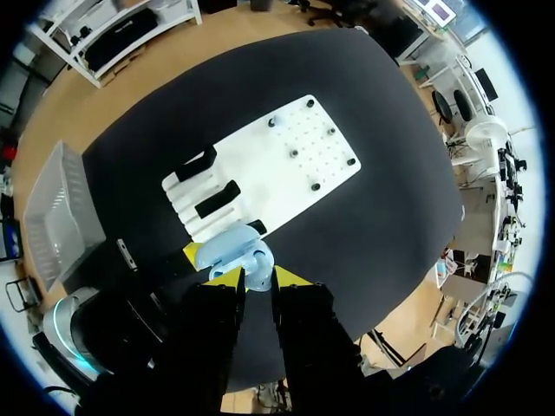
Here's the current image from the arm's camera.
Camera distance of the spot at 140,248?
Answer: roughly 25.5cm
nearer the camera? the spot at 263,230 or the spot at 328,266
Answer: the spot at 263,230
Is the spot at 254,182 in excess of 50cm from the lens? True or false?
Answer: false
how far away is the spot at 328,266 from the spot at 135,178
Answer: roughly 36.0cm
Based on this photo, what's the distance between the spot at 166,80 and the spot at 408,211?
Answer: roughly 57.3cm
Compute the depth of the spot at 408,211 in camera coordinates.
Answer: roughly 29.4cm
